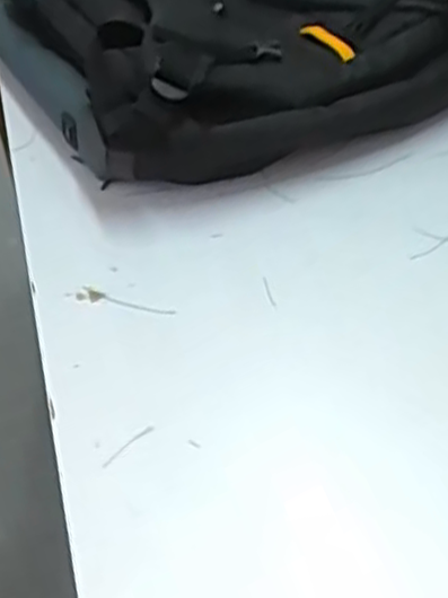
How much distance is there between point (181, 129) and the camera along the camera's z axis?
0.574 m

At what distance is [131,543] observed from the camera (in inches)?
16.23

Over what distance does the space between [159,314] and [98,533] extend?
0.160 m

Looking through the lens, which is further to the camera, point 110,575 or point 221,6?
point 221,6

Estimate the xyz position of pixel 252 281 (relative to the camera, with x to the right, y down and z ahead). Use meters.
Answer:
(0.019, -0.012, 0.541)

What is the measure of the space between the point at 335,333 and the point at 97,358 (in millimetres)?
148

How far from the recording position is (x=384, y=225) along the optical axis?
576mm

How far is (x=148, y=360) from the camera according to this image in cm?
49.0

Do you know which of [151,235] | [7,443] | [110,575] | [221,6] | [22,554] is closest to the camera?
[110,575]

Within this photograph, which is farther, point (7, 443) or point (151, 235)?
point (7, 443)

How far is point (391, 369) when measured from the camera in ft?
1.601

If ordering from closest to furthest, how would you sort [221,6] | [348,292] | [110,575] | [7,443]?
[110,575], [348,292], [221,6], [7,443]

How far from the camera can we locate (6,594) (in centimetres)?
123.5

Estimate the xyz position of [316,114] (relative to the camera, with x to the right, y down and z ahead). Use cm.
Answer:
(6.9, -13.7, 61.1)

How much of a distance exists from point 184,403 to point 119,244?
6.53 inches

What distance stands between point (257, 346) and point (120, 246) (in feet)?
0.477

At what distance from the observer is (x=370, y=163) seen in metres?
0.637

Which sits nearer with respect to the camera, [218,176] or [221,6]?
[218,176]

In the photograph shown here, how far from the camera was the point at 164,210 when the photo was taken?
0.612 metres

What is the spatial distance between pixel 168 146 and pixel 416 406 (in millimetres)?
256

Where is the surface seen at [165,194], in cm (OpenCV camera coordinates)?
(-4.5, -7.9, 62.1)

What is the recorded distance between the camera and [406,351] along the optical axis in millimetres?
499

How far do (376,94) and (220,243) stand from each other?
169 millimetres
